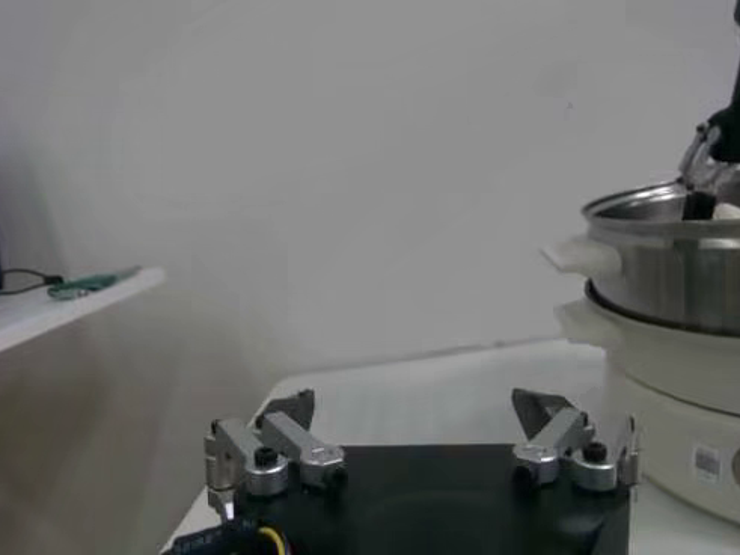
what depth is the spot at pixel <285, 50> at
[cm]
68.9 cm
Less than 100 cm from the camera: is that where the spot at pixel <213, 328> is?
yes
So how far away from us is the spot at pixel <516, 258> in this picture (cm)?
70.6 cm
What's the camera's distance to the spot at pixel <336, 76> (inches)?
27.0 in
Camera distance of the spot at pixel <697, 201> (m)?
0.391 m
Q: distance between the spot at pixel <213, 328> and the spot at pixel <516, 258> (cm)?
47.8 cm
